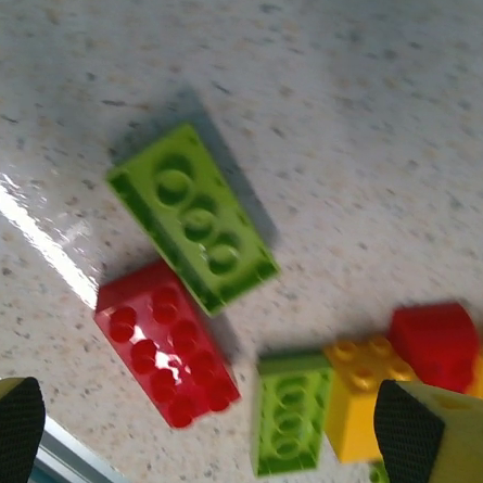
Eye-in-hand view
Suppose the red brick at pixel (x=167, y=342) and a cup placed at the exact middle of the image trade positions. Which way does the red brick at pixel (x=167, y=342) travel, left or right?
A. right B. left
A

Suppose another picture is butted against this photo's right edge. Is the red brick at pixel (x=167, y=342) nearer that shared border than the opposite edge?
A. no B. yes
A

